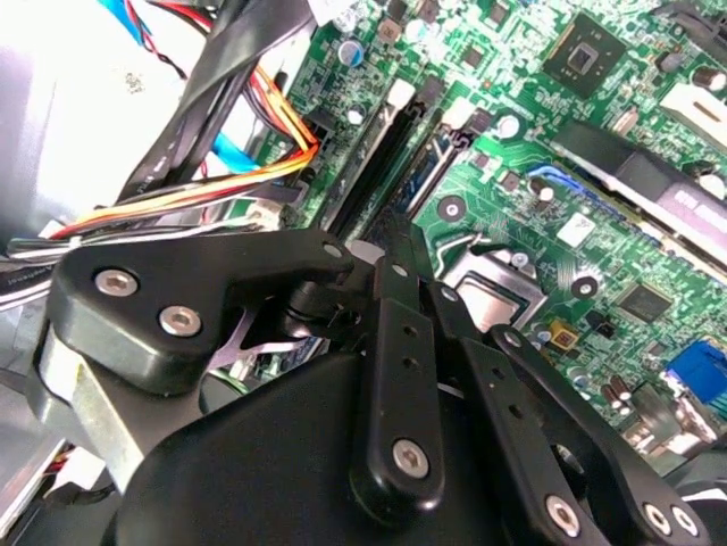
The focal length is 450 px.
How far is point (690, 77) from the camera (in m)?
0.161
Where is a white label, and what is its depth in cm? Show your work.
Pixel: (579, 226)
Endpoints: (565, 243), (586, 219)
Apparent span = sqrt((586 - 565)^2 + (243 - 219)^2) = 32 px
Real span ≈ 1.3 cm
Depth = focal length * real span / apparent span = 450 * 1.3 / 32 = 18.3 cm
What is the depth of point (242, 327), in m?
0.103
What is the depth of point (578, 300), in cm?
21.0
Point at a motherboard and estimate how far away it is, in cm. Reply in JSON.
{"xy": [574, 264], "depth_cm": 20.1}
